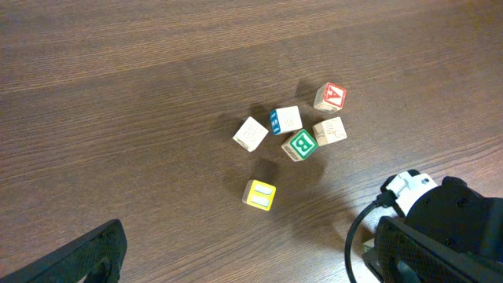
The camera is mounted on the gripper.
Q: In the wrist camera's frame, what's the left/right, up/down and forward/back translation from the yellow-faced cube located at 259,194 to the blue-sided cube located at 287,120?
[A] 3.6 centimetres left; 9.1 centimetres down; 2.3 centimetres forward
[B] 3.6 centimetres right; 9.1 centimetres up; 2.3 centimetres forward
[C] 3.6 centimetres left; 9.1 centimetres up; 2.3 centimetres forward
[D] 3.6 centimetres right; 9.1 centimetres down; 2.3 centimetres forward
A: [B]
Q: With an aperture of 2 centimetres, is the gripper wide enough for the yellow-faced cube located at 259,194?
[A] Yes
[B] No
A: [B]
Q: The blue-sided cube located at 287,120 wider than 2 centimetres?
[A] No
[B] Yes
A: [B]
